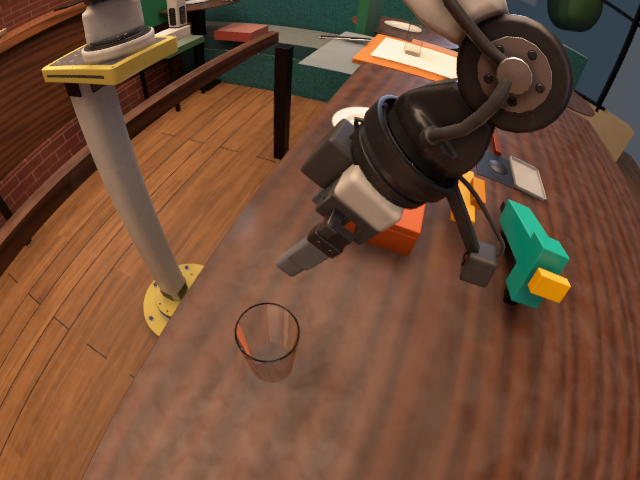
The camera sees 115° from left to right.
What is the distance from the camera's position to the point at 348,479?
10.89 inches

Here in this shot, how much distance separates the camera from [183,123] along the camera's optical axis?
2066 millimetres

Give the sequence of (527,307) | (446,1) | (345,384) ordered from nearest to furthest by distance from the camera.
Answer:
(446,1), (345,384), (527,307)

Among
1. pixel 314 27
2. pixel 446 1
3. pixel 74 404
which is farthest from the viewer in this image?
pixel 314 27

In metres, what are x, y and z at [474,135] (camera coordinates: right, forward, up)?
(0.074, 0.135, 0.050)

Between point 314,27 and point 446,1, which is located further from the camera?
point 314,27

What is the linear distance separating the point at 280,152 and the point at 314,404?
1657 mm

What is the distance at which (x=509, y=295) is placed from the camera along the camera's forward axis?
1.397 ft

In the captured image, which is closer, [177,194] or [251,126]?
[177,194]

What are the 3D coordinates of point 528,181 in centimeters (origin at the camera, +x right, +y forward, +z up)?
(49.9, 64.6, 14.0)

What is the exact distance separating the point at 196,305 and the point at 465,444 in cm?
38.4

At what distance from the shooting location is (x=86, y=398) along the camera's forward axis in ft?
2.953

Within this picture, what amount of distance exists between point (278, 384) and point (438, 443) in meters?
0.203

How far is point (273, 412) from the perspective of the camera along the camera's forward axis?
0.320m

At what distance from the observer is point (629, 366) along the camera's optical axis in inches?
14.14

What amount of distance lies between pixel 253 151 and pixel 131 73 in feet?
5.019

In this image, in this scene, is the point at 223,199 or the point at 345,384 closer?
the point at 345,384

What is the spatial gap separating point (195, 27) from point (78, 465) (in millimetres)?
2969

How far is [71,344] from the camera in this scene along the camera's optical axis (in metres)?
1.020

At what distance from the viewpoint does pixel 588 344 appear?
15.38 inches

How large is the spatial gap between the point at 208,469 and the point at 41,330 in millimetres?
1379

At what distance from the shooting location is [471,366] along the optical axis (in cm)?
36.9

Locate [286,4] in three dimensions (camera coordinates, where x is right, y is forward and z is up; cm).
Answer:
(-29.8, 230.8, 209.8)
